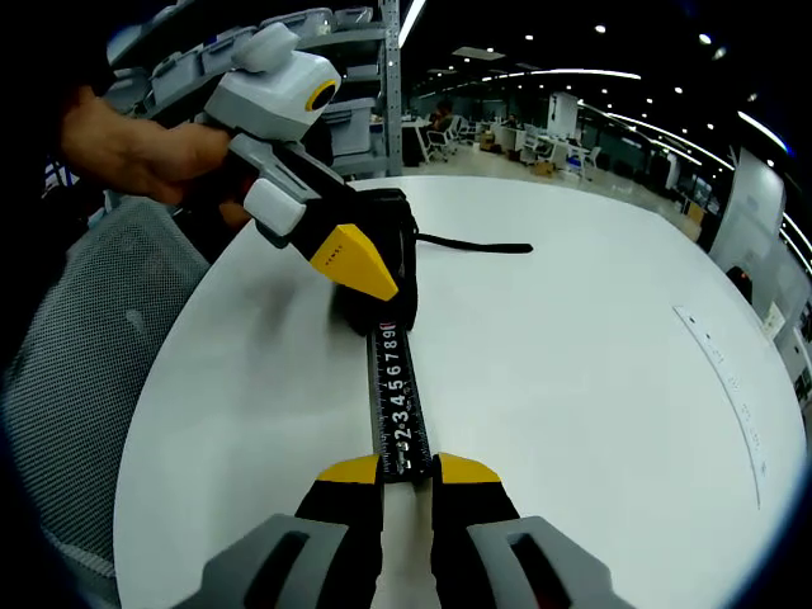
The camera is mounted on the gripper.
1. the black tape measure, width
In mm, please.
24 mm
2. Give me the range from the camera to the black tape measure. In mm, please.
115 mm
